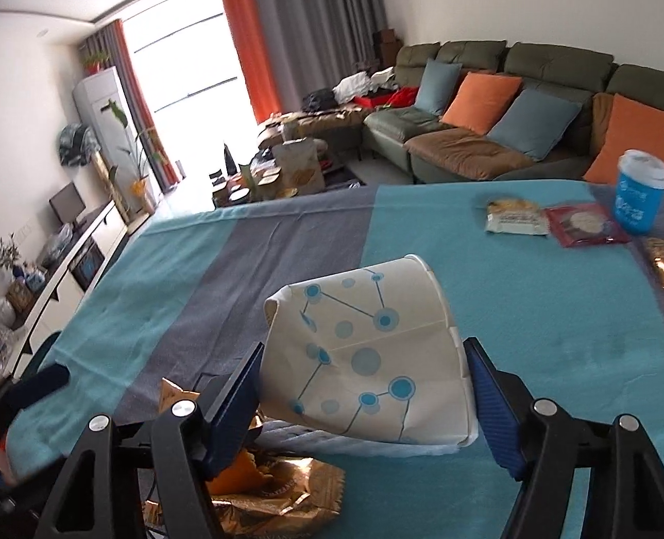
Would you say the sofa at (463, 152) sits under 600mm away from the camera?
No.
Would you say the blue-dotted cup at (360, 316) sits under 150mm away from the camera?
Yes.
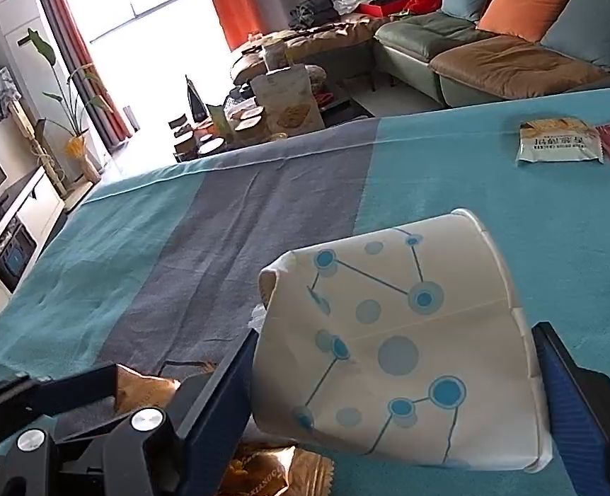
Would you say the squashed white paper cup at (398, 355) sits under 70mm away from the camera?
No.
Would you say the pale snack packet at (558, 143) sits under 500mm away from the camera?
Yes.
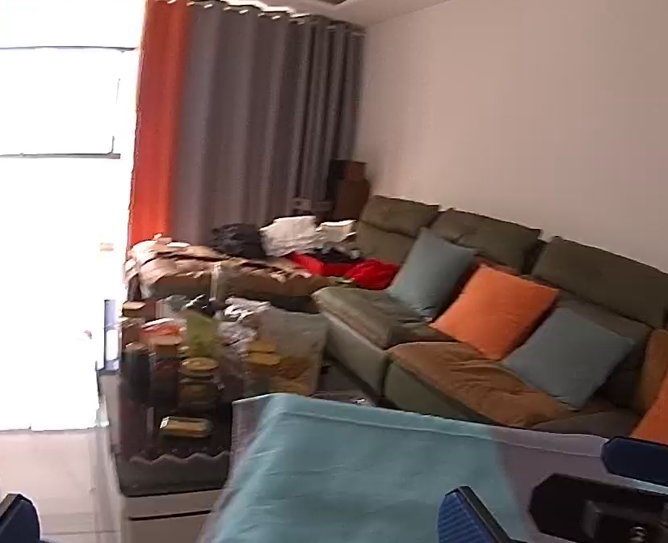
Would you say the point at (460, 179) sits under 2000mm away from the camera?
No.
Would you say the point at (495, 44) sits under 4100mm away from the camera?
Yes.
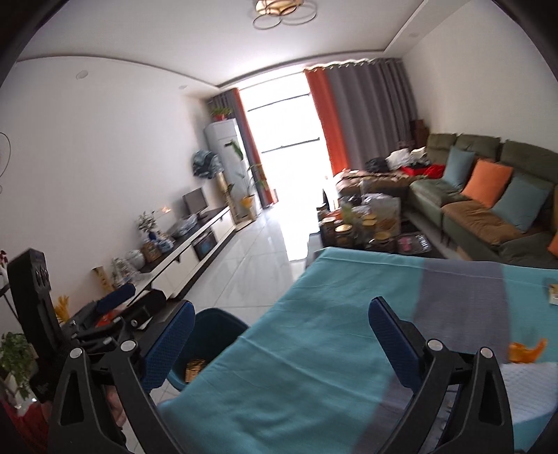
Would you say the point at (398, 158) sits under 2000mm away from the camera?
No.
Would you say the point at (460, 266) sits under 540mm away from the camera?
Yes.
